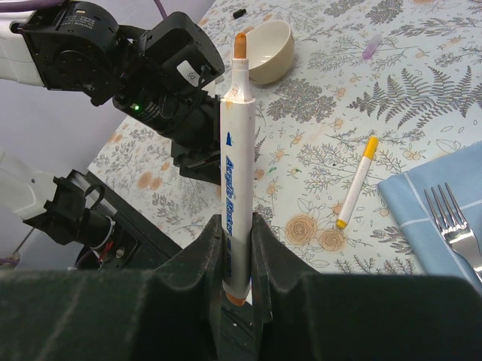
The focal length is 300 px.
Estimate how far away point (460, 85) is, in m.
0.349
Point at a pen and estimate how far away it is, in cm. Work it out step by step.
Position in the image: (232, 150)
Opposite edges: (221, 169), (253, 169)
Size in pixels = 253 − 221 = 32 px
Actual size ≈ 1.2 cm
Distance from the camera = focal length × actual size ÷ size in pixels = 300 × 1.2 ÷ 32 = 11.2 cm
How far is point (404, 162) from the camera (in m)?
0.339
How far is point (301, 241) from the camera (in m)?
0.359
